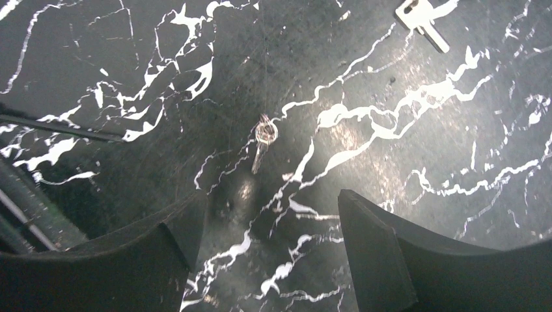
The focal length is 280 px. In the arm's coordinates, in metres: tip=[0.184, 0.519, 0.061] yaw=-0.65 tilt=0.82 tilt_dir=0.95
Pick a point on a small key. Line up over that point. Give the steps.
Small key: pixel (263, 140)
Going straight down, the gripper lands at: (266, 181)
Error right in the picture: about -0.001 m
Error up in the picture: about 0.028 m
Picture right, in the arm's axes = (cos(yaw), sin(yaw)) = (cos(-0.65), sin(-0.65)) = (0.796, -0.605)
Picture up, in the arm's axes = (-sin(yaw), cos(yaw)) = (0.605, 0.796)
Move = error right * picture right + error up * picture up = -0.001 * (0.796, -0.605) + 0.028 * (0.605, 0.796) = (0.016, 0.023) m
Target = tip + move = (0.184, 0.519) + (0.016, 0.023) = (0.200, 0.542) m
Distance to move = sqrt(0.016^2 + 0.023^2) = 0.028 m
Lined up before the move (within 0.02 m)? 0.028 >= 0.02, so no
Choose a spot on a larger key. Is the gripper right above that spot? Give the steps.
Larger key: pixel (422, 18)
Going straight down, the gripper lands at: (266, 181)
Error right in the picture: about 0.099 m
Error up in the picture: about 0.104 m
Picture right, in the arm's axes = (cos(yaw), sin(yaw)) = (cos(-0.65), sin(-0.65)) = (0.796, -0.605)
Picture up, in the arm's axes = (-sin(yaw), cos(yaw)) = (0.605, 0.796)
Move = error right * picture right + error up * picture up = 0.099 * (0.796, -0.605) + 0.104 * (0.605, 0.796) = (0.142, 0.023) m
Target = tip + move = (0.184, 0.519) + (0.142, 0.023) = (0.326, 0.542) m
Distance to move = sqrt(0.142^2 + 0.023^2) = 0.144 m
Lined up (within 0.02 m)? 0.144 >= 0.02, so no
